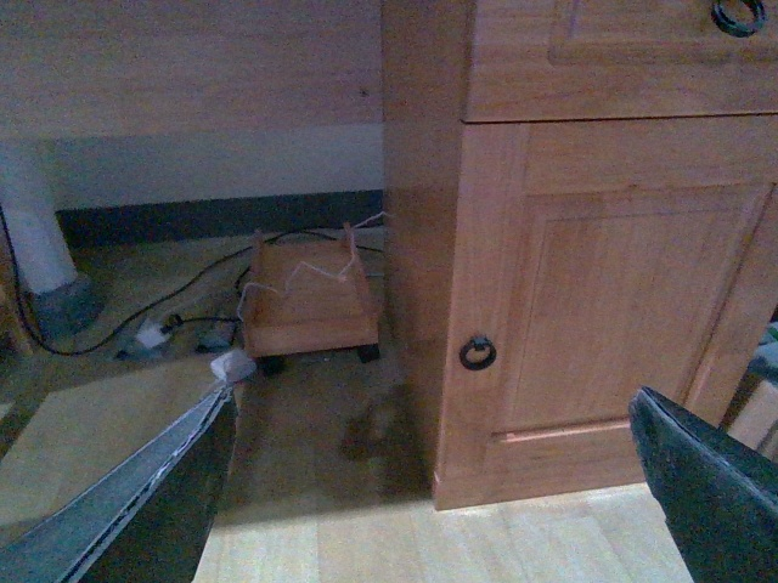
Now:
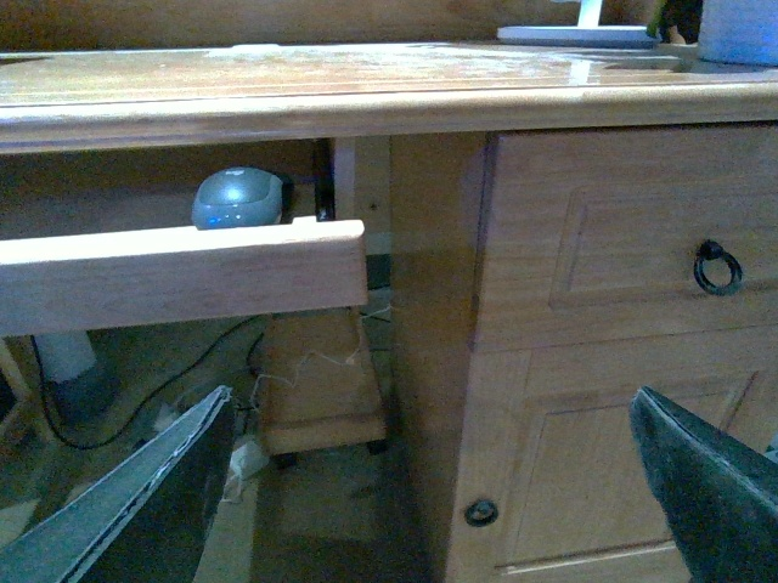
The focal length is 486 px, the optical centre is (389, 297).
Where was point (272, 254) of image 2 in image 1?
moved
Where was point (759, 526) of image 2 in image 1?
on the gripper
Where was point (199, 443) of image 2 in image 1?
on the gripper
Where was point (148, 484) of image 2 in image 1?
on the gripper
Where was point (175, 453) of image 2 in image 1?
on the gripper
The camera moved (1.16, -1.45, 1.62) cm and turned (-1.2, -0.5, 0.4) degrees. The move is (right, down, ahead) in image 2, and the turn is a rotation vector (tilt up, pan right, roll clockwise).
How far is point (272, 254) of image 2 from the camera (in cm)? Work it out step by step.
Match in image 1: it moved, so can't triangulate
Estimated depth ~ 25.3 cm
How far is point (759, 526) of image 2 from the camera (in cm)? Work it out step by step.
Match in image 1: it moves with the camera, so can't triangulate
Estimated depth ~ 7.0 cm
